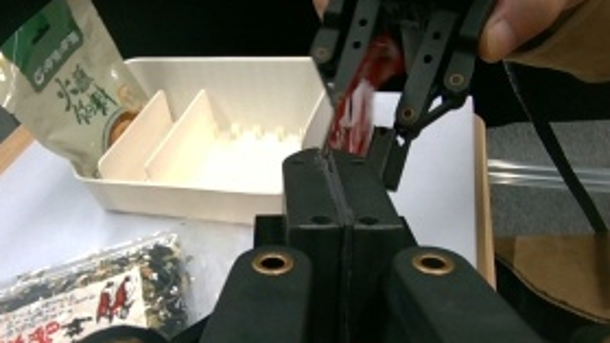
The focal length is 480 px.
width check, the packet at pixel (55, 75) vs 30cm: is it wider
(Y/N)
N
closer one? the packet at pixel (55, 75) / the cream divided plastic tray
packet
